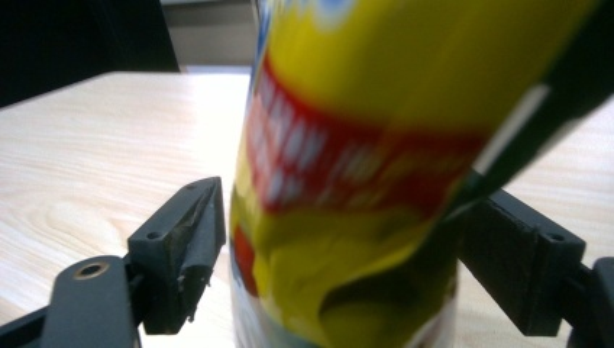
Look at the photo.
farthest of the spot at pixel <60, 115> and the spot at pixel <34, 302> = the spot at pixel <60, 115>
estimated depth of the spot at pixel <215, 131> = 34 cm
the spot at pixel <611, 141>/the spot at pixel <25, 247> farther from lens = the spot at pixel <611, 141>
